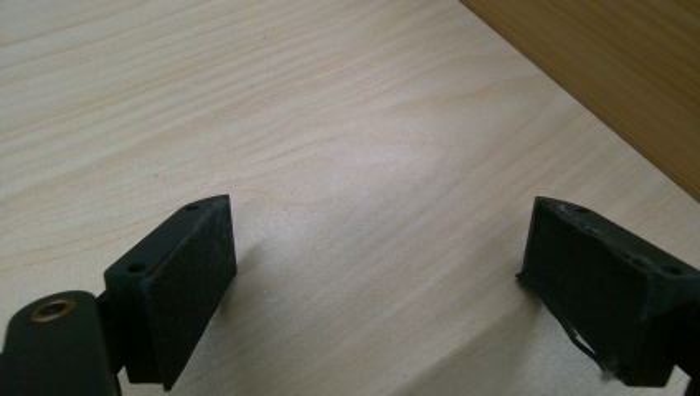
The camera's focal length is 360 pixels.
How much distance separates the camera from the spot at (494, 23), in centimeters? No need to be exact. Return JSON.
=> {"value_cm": 15}
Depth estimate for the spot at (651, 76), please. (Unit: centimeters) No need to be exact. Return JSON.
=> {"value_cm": 10}
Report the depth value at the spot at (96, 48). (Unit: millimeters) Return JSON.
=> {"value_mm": 145}
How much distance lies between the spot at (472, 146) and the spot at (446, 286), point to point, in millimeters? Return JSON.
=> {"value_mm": 49}
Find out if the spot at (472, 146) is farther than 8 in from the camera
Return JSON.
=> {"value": false}
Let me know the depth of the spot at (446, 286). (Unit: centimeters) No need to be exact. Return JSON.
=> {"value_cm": 10}
